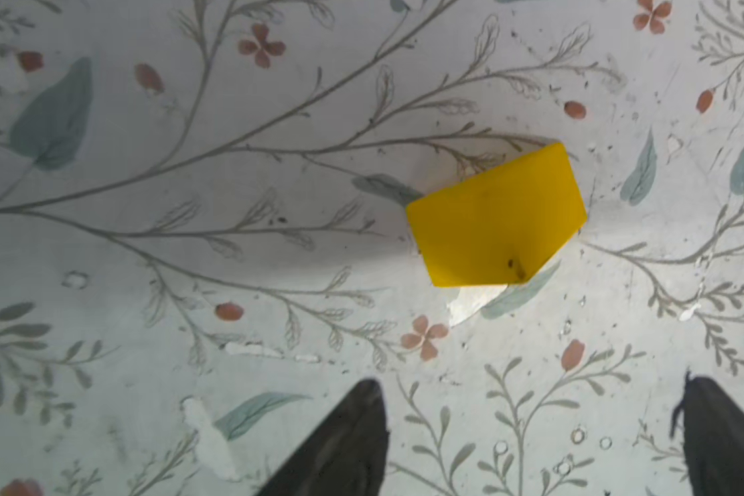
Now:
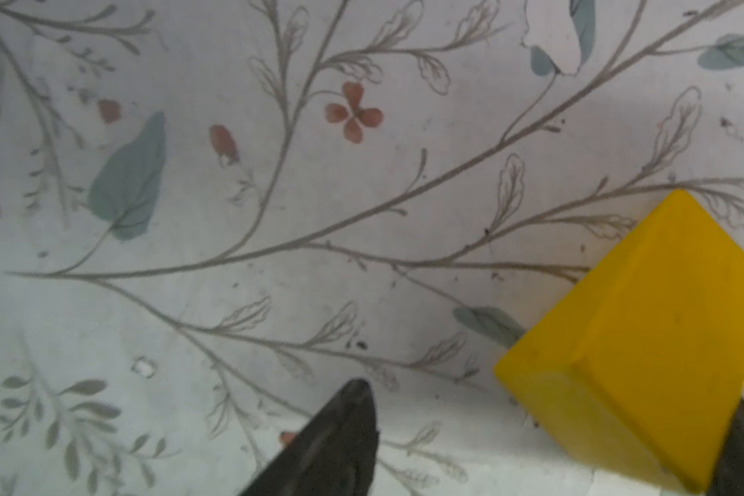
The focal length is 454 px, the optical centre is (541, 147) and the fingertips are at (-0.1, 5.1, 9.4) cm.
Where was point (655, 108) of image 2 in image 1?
[472, 28]
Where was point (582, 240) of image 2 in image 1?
[437, 118]
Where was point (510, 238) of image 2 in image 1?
[388, 123]
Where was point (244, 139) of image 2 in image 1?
[167, 73]
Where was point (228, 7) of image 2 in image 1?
out of view
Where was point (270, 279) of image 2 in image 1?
[197, 182]
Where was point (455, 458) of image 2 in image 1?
[363, 290]
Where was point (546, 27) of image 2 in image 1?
out of view
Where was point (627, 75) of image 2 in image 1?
[453, 9]
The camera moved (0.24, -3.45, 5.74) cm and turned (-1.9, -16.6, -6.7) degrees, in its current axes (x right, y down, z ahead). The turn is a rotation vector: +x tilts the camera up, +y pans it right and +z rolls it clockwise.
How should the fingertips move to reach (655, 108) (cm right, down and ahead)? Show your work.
Match in image 1: (472, 28)
Lens distortion: small, but non-square pixels can throw off triangulation
Depth by eye ≈ 9.2 cm
Right of the camera = (x − centre x) × depth ÷ focal length = (655 − 541) × 9.2 ÷ 454 = 2.3 cm
Down from the camera = (y − centre y) × depth ÷ focal length = (108 − 147) × 9.2 ÷ 454 = -0.8 cm
Offset = (right, down, depth) − fingertips = (2.3, -0.8, 9.2) − (-0.1, 5.1, 9.4) = (2.4, -5.9, -0.2) cm
Would closing now pinch that exact spot? no
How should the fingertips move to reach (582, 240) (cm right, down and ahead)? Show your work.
Match in image 1: (437, 118)
Lens distortion: small
Corrected for the turn = (437, 118) rotated by (1.9, 16.6, 6.7) degrees = (575, 100)
Disparity in y = 100 − 240 = -140 px
Pixels from centre = 100 − 147 = -47 px
Depth = (focal length × move down − pixels from centre × move ahead) ÷ disparity = (454 × (-3.45) − (-47) × 5.74) ÷ (-140) = (-1566.3 − (-269.78)) ÷ (-140) = -1296.52 ÷ (-140) = 9.3 cm
Right of the camera = (x − centre x) × depth ÷ focal length = (582 − 541) × 9.3 ÷ 454 = 0.8 cm
Down from the camera = (y − centre y) × depth ÷ focal length = (240 − 147) × 9.3 ÷ 454 = 1.9 cm
Offset = (right, down, depth) − fingertips = (0.8, 1.9, 9.3) − (-0.1, 5.1, 9.4) = (0.9, -3.2, -0.1) cm
Would closing now pinch that exact spot? no
